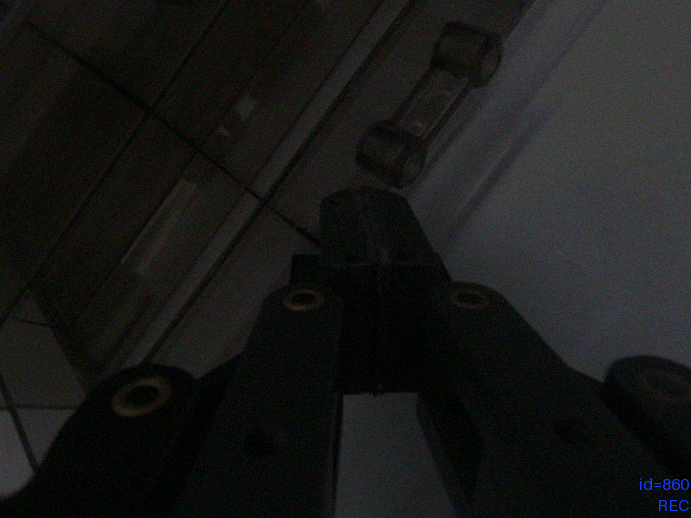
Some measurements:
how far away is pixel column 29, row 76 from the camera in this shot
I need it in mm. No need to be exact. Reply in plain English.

It's 84 millimetres away.

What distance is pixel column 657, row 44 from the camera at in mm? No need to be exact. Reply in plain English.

Maybe 96 millimetres.

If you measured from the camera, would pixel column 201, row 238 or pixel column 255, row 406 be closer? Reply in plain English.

Pixel column 255, row 406 is nearer.

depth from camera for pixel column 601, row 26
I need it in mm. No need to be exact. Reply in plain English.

102 millimetres or so.

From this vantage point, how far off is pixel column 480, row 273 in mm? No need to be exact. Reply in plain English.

About 98 millimetres.

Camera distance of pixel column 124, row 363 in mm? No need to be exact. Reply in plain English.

The camera is 133 millimetres from pixel column 124, row 363.

